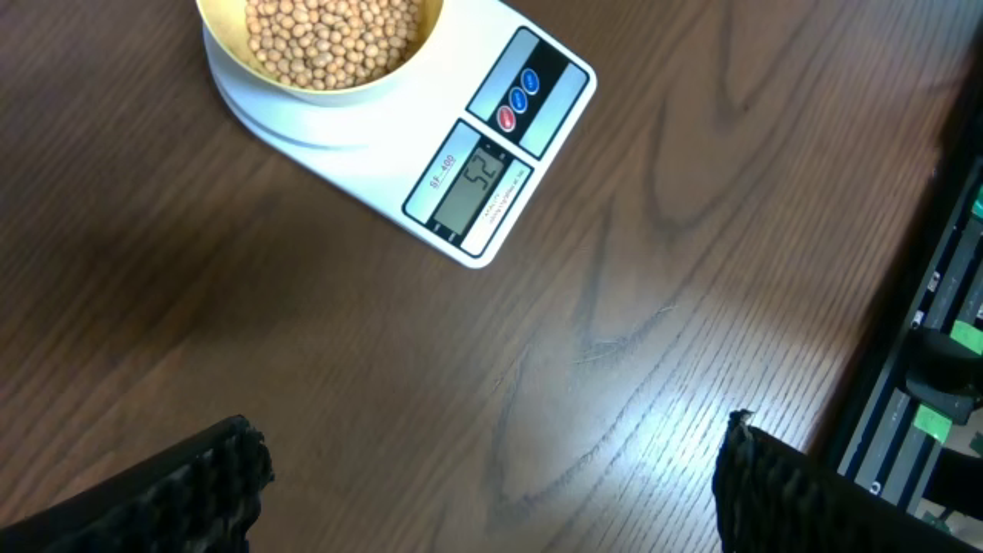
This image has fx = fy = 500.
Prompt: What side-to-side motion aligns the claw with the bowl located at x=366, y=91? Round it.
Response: Left by 0.06 metres.

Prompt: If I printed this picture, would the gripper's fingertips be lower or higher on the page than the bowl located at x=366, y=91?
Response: Lower.

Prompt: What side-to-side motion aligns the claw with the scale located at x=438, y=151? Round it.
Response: Left by 0.03 metres.

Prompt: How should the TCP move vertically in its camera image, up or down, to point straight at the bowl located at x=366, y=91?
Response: Up.

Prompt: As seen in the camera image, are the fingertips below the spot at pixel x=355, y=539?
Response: No.

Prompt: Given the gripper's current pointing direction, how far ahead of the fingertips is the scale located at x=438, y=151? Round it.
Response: 0.23 metres.

